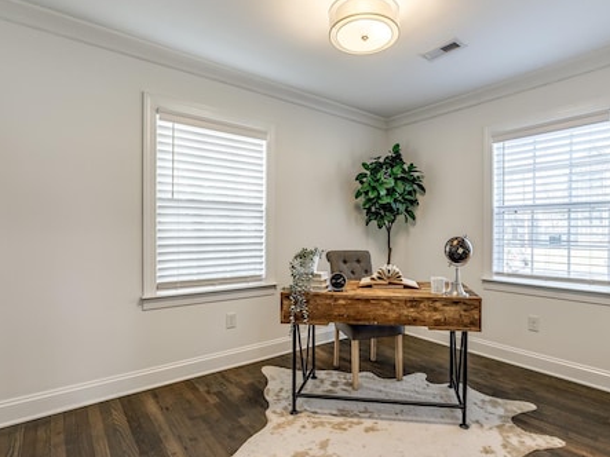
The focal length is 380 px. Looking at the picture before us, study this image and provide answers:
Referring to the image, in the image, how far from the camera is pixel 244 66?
3.28 m

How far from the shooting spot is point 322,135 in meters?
4.04

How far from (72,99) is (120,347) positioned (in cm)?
177

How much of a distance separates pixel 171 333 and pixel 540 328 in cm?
310

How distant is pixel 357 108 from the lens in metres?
4.19

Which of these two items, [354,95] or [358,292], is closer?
[358,292]

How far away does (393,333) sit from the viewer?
283 centimetres

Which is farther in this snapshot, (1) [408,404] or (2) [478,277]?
(2) [478,277]

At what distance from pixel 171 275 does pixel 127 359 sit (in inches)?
26.7

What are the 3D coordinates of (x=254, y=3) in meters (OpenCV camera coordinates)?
(-0.29, -1.37, 2.36)

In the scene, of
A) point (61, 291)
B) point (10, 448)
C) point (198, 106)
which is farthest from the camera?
point (198, 106)

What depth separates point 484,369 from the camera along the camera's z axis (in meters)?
3.11

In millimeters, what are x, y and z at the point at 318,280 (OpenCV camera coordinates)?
(107, 350, 2544)

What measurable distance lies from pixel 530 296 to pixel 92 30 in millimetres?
3967

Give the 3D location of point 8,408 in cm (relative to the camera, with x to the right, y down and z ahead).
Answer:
(-181, 112, 255)

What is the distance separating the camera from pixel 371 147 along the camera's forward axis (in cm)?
446

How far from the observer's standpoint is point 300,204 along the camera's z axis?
153 inches

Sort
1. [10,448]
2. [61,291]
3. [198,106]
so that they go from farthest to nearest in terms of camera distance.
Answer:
[198,106], [61,291], [10,448]

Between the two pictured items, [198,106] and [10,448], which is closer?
[10,448]

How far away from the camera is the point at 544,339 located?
3005mm

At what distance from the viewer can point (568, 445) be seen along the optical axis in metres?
1.96

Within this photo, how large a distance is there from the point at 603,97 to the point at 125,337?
160 inches

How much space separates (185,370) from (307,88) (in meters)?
2.76
